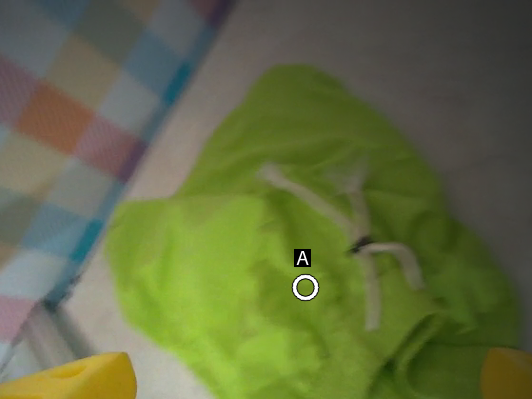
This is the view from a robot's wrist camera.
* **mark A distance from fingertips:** 254 mm
